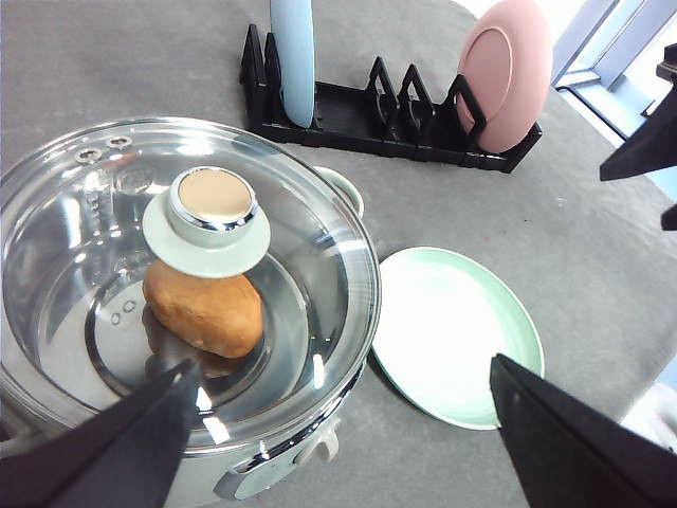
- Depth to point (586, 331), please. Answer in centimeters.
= 59.7
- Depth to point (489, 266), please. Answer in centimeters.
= 60.7
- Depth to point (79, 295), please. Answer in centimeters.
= 35.3
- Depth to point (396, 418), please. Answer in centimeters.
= 44.1
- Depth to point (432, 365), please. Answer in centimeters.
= 48.7
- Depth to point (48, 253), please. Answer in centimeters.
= 31.4
